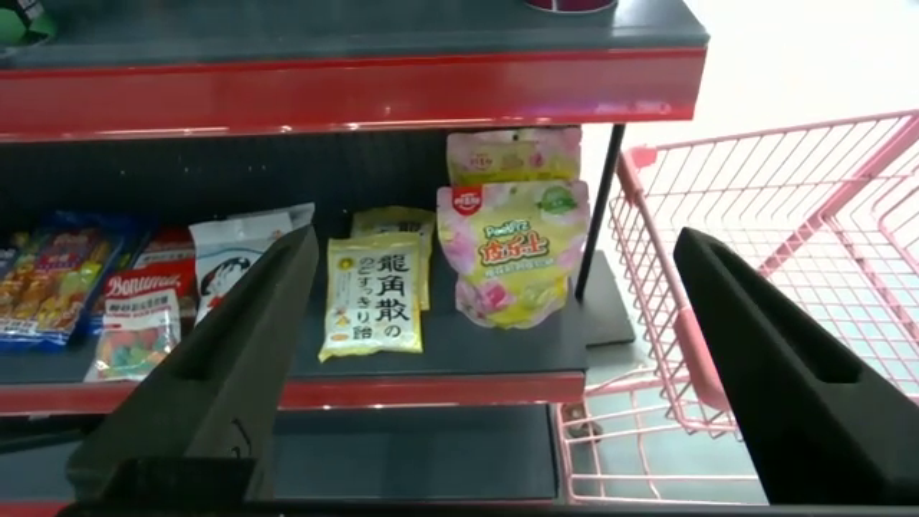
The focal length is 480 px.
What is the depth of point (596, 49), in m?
0.26
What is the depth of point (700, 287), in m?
0.11
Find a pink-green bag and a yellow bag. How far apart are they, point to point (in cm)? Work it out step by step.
Pink-green bag: pixel (513, 249), depth ≈ 54.0 cm
Yellow bag: pixel (372, 297), depth ≈ 63.0 cm
Difference in the image plane ≈ 18.6 cm
Depth difference = 63.0 - 54.0 = 9.0 cm
Straight-line distance = √(difference in the image plane² + depth difference²) = √(18.6² + 9.0²) = 20.7 cm
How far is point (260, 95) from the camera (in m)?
0.28
